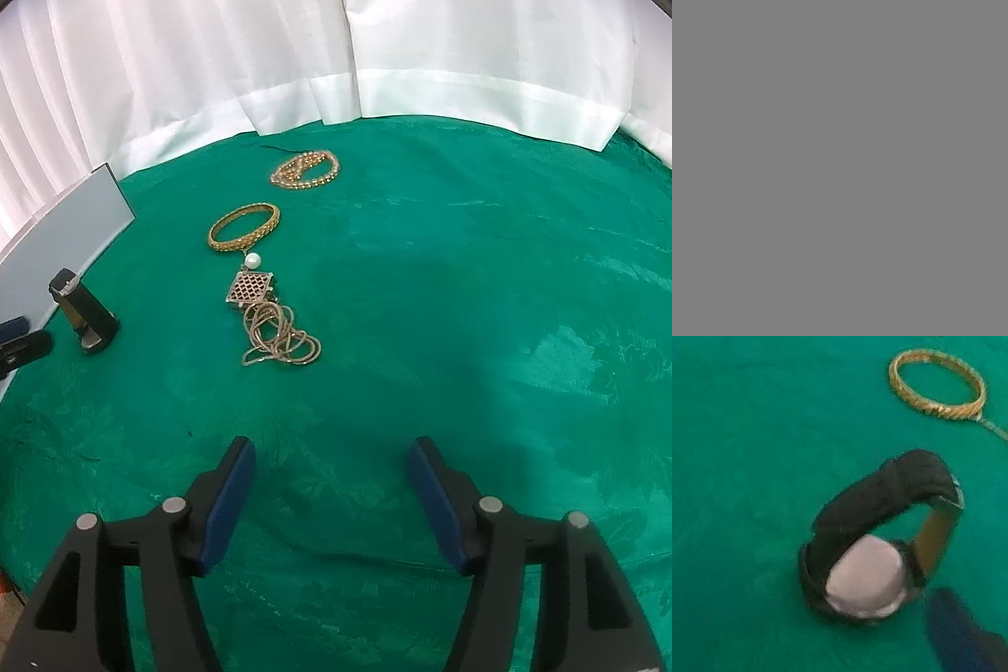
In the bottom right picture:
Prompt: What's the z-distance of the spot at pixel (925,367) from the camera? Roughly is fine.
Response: Roughly 27 centimetres.

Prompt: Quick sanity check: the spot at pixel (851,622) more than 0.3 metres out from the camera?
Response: no

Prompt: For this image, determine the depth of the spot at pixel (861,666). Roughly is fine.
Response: Roughly 15 centimetres.

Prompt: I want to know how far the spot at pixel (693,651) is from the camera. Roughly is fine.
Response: 14 centimetres.

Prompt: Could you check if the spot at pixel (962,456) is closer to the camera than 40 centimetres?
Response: yes

